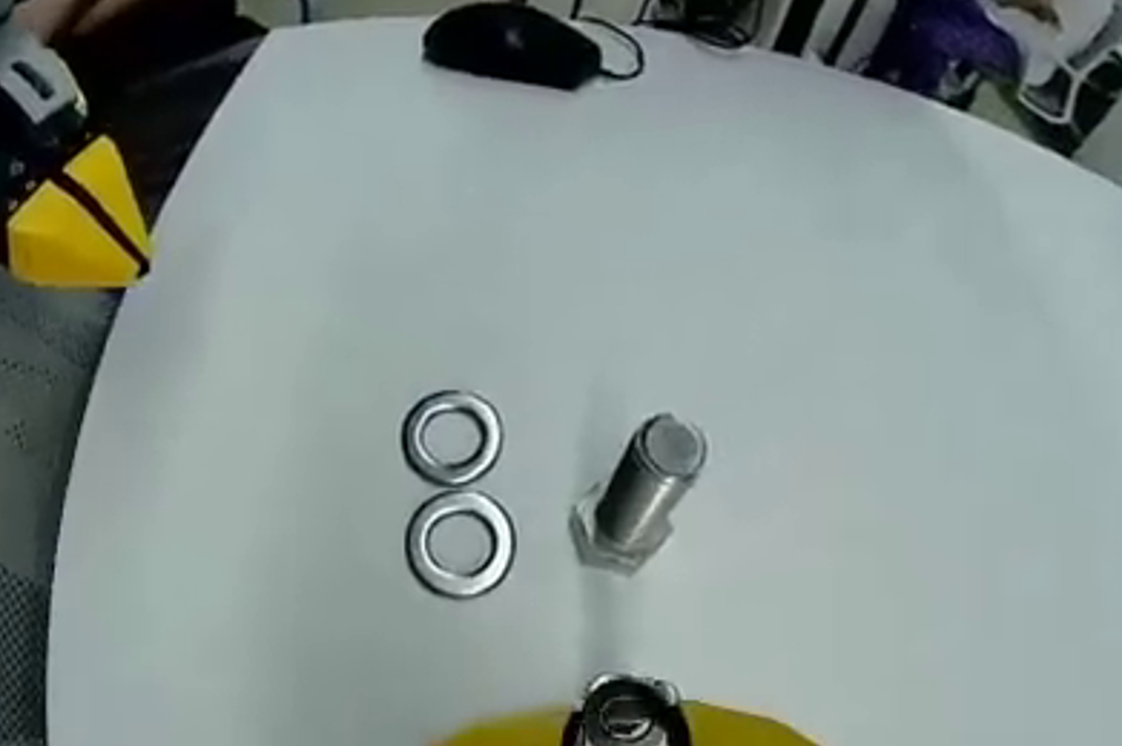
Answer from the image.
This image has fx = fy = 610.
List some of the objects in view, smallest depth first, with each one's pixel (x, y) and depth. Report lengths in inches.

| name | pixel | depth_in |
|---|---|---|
| silver metal bolt | [621, 523] | 6.9 |
| silver metal washer | [483, 506] | 7.9 |
| silver metal washer | [414, 449] | 8.0 |
| black computer mouse | [506, 41] | 11.7 |

